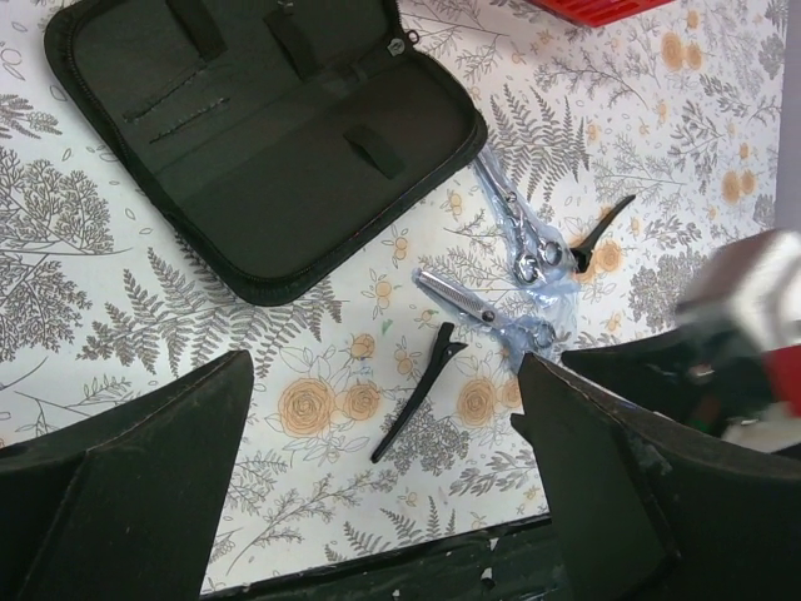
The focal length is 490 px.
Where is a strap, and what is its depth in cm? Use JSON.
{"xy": [366, 138], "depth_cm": 32.0}
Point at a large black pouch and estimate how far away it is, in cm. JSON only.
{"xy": [282, 128], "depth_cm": 30.9}
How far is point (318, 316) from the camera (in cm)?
33.3
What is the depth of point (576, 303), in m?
0.457
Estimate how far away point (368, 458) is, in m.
0.356
